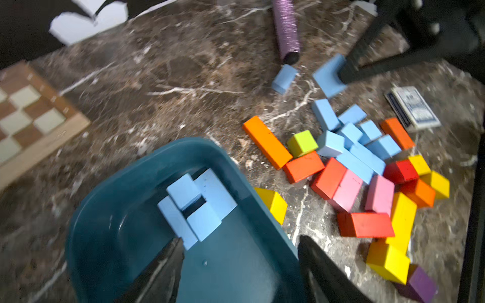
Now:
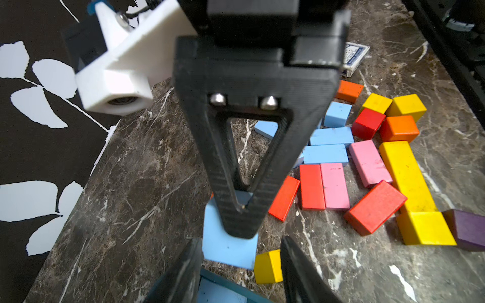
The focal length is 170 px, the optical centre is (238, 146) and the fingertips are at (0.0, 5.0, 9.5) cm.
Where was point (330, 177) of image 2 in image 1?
[348, 183]
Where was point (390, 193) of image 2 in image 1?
[386, 224]
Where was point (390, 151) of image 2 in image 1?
[400, 201]
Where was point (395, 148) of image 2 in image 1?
[406, 203]
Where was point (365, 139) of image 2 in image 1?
[390, 179]
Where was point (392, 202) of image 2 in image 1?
[383, 230]
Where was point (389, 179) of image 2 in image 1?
[389, 216]
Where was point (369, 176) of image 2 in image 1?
[375, 205]
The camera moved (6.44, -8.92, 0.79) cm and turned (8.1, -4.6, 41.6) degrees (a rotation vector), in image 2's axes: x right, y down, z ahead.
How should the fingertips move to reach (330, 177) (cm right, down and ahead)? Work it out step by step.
Match in image 1: (348, 183)
Lens distortion: small
Without the rotation = (348, 183) rotated by (-8.1, 4.6, -41.6) degrees = (373, 115)
Shift in y = 115 - 177 = -62 px
Pixels from centre = 115 - 146 = -31 px
Depth = (focal length * move down - pixels from centre * move ahead) / shift = (170 * (-8.92) - (-31) * 0.79) / (-62) = (-1516.4 - (-24.49)) / (-62) = -1491.91 / (-62) = 24.1 cm
Right of the camera ≈ 13.0 cm
Down from the camera ≈ 4.1 cm
Offset = (right, down, depth) - fingertips = (13.0, 4.1, 24.1) - (0.0, 5.0, 9.5) = (13.0, -0.9, 14.6) cm
Between the fingers? no
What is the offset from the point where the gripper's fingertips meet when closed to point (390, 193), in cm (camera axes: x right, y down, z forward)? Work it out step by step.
Match in image 1: (386, 224)
Lens distortion: small
Without the rotation = (386, 224) rotated by (-8.1, 4.6, -41.6) degrees = (442, 119)
Shift in y = 119 - 193 = -74 px
Pixels from centre = 119 - 146 = -27 px
Depth = (focal length * move down - pixels from centre * move ahead) / shift = (170 * (-8.92) - (-27) * 0.79) / (-74) = (-1516.4 - (-21.33)) / (-74) = -1495.07 / (-74) = 20.2 cm
Right of the camera ≈ 18.1 cm
Down from the camera ≈ 5.2 cm
Offset = (right, down, depth) - fingertips = (18.1, 5.2, 20.2) - (0.0, 5.0, 9.5) = (18.1, 0.2, 10.7) cm
Between the fingers? no
